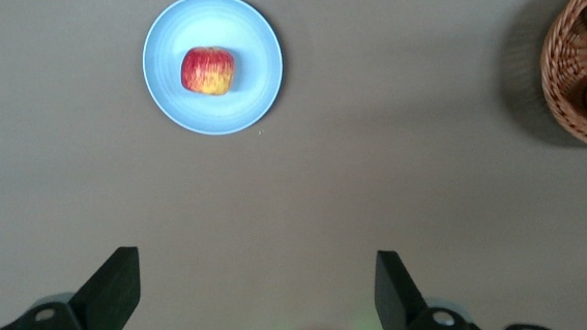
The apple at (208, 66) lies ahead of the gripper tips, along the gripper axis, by 36.2 centimeters.
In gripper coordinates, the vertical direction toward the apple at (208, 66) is up.
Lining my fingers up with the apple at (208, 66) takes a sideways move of 8.7 centimeters left.
